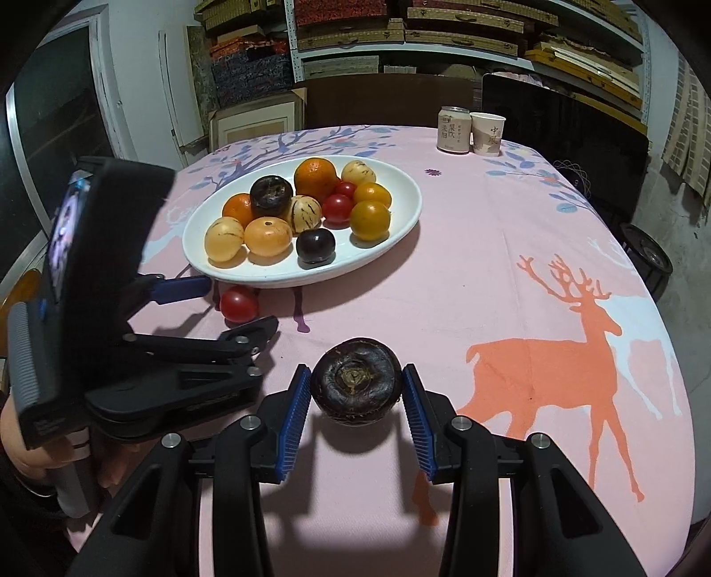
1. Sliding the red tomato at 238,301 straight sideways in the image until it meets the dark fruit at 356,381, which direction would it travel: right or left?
right
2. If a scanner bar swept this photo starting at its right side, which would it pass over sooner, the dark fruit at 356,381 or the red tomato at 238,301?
the dark fruit
